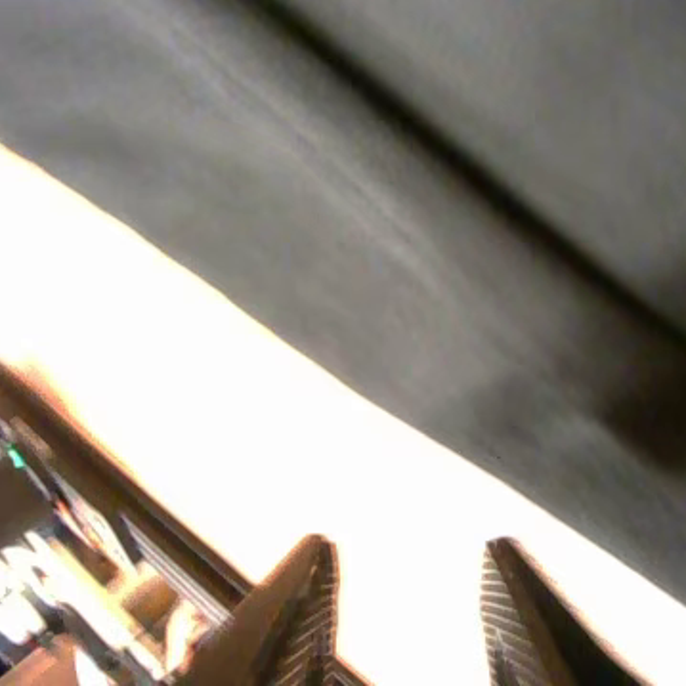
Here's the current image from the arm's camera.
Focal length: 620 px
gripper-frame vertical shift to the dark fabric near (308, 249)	up by 3cm
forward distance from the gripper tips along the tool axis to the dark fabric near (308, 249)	6cm
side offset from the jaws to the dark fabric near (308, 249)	left by 2cm
